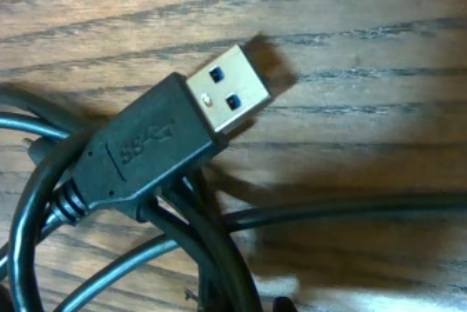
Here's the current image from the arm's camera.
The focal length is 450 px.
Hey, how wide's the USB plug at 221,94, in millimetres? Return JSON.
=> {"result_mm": 17}
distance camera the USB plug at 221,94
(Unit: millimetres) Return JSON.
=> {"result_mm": 83}
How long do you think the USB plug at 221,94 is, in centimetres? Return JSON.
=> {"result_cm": 4.9}
